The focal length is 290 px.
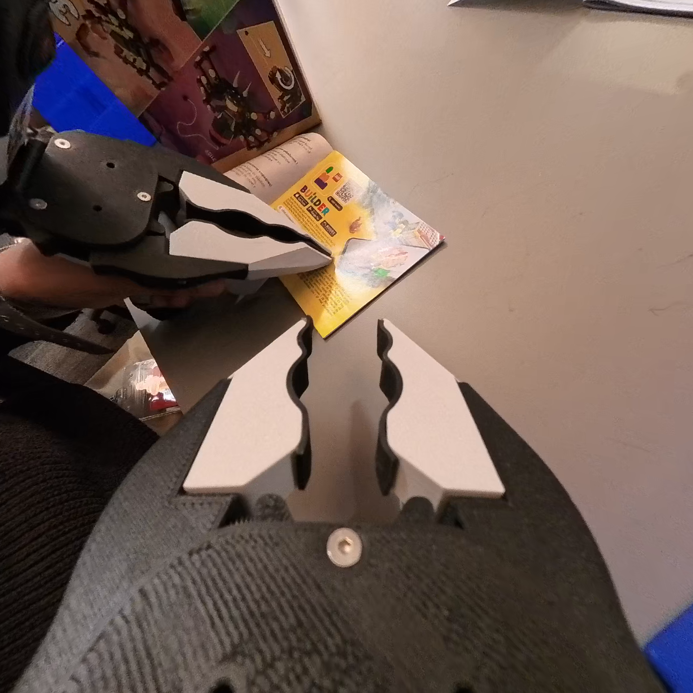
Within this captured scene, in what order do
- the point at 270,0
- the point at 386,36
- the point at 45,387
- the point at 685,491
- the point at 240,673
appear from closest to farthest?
the point at 240,673 < the point at 685,491 < the point at 270,0 < the point at 45,387 < the point at 386,36

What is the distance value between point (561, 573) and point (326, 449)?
13.3 cm

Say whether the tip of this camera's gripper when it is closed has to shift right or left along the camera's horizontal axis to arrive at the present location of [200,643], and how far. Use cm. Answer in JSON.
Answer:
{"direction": "left", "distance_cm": 2.0}

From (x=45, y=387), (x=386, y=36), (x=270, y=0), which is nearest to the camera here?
(x=270, y=0)

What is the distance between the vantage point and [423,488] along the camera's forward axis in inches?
2.62

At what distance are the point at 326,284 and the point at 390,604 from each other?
0.188 m

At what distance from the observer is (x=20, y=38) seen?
0.281 ft

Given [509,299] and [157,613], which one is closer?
[157,613]

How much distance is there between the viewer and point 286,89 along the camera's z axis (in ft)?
0.800

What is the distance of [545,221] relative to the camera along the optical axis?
0.573 ft

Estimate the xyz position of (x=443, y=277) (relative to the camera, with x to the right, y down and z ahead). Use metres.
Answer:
(0.061, -0.044, 0.184)

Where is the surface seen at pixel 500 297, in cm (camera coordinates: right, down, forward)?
(8.9, -2.8, 16.9)

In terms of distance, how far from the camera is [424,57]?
10.13 inches

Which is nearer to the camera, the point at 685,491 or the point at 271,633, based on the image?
the point at 271,633

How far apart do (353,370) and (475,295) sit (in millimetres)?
86

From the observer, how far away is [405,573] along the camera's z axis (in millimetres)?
47

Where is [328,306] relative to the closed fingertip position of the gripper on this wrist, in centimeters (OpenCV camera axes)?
(-1.3, -1.3, 5.1)

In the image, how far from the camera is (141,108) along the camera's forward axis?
0.772 ft

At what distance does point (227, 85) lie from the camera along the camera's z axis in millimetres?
234

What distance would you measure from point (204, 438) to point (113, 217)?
137 millimetres

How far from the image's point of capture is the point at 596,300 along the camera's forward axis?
152mm

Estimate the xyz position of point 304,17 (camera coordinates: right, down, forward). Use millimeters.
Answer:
(-50, -394, 348)

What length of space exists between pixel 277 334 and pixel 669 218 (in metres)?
0.235

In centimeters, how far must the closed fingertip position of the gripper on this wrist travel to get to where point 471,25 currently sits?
30.0

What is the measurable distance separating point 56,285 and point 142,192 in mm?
78

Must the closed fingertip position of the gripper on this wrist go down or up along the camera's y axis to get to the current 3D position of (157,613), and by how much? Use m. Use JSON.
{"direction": "down", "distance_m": 0.054}

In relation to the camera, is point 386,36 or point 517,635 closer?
point 517,635
